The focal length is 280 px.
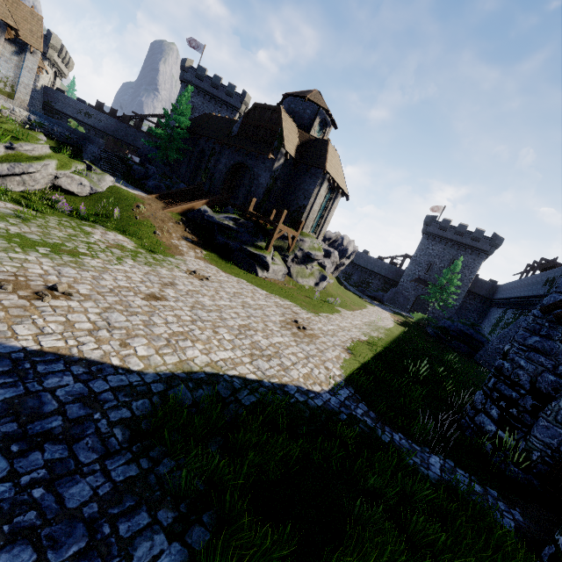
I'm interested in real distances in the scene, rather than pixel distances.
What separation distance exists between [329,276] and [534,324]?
62.6ft

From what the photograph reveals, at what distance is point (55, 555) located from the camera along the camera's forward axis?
2803 millimetres

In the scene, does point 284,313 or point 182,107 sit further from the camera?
point 182,107

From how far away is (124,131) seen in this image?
47344mm

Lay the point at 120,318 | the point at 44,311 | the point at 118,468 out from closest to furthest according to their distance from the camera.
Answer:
the point at 118,468
the point at 44,311
the point at 120,318

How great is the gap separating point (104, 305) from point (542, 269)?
48.6 meters

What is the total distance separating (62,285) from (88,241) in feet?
17.6

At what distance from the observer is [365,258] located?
5741cm

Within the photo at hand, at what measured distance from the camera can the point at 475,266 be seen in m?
45.7

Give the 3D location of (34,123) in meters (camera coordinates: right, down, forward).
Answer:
(-23.34, -14.93, 26.62)

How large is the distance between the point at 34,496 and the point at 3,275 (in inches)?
218

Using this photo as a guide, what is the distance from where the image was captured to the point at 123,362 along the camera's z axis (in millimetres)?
5488

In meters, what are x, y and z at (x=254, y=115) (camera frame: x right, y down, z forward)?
(-2.40, -14.85, 25.20)

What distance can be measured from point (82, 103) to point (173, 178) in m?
40.6

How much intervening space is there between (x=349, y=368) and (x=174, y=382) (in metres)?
6.79

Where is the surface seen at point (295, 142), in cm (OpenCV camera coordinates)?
(132, -1258, 2556)

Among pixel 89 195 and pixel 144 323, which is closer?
pixel 144 323

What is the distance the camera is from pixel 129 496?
3600mm

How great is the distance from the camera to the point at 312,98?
26.6 m

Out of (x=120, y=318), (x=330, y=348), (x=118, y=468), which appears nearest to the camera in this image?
(x=118, y=468)

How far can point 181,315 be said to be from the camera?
840 cm

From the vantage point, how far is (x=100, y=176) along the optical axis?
703 inches
